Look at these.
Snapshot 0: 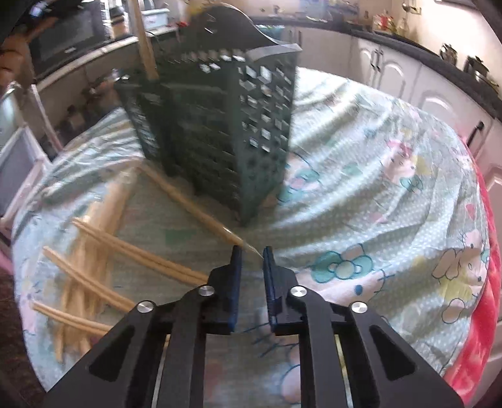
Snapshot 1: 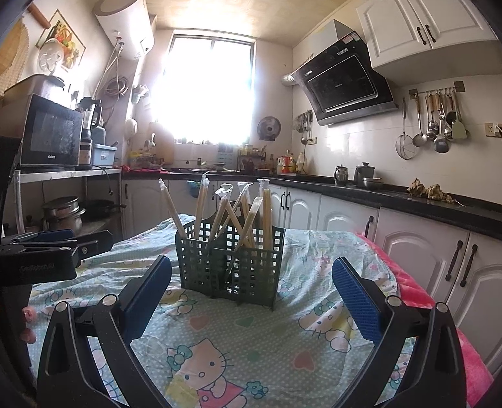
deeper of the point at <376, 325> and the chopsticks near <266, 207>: chopsticks near <266, 207>
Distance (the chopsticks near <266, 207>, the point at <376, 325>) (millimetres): 293
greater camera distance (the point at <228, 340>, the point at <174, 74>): point at <174, 74>
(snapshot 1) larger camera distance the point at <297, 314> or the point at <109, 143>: point at <109, 143>
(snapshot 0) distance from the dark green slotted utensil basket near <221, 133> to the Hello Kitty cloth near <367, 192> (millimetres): 147
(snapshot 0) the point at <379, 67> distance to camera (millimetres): 674
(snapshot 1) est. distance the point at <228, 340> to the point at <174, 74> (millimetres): 2581
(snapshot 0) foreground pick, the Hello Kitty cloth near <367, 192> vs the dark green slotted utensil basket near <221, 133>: dark green slotted utensil basket
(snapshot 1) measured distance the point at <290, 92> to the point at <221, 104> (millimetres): 905
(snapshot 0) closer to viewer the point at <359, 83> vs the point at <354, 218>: point at <354, 218>
